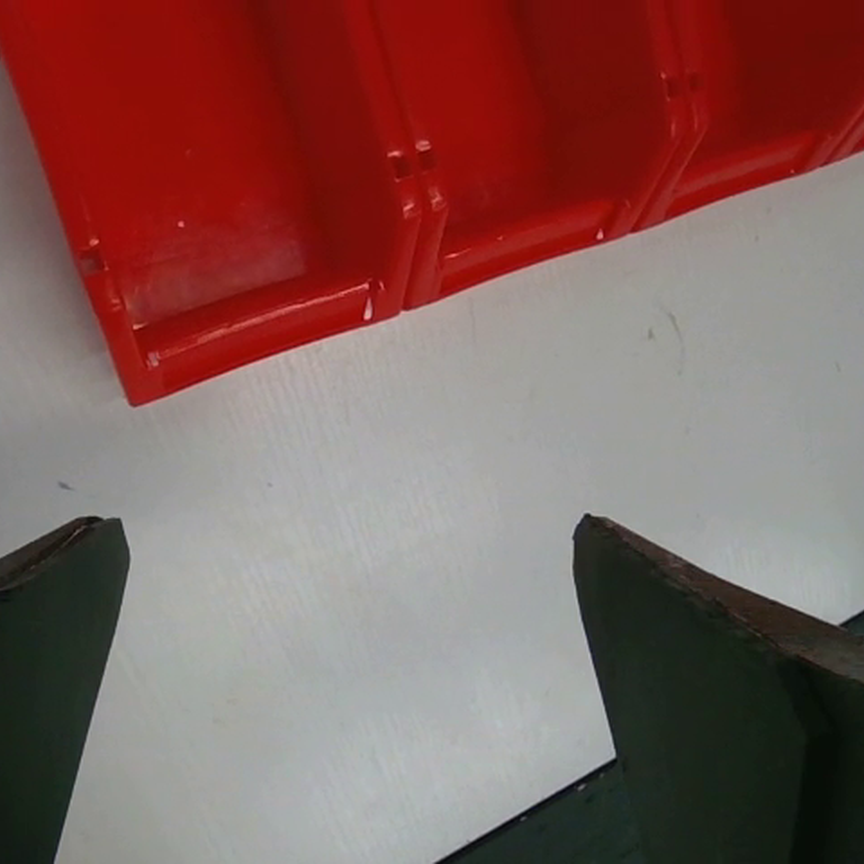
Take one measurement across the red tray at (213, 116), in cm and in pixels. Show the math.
Physical size ≈ 11.7 cm
Edges: (58, 204), (389, 88)
Size in pixels = √((389 - 58)² + (204 - 88)²) = 351 px
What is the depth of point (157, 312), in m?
0.327
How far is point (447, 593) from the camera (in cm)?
40.1
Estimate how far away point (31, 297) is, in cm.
31.4
